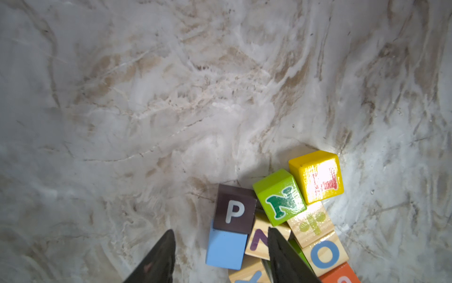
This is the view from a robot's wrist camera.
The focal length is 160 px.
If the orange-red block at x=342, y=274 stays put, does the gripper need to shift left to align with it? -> No
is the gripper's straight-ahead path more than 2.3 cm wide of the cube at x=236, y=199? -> No
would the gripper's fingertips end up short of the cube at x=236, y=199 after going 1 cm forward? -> Yes
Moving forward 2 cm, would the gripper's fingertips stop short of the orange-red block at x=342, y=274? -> No
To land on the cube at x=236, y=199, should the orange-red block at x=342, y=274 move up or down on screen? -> Up
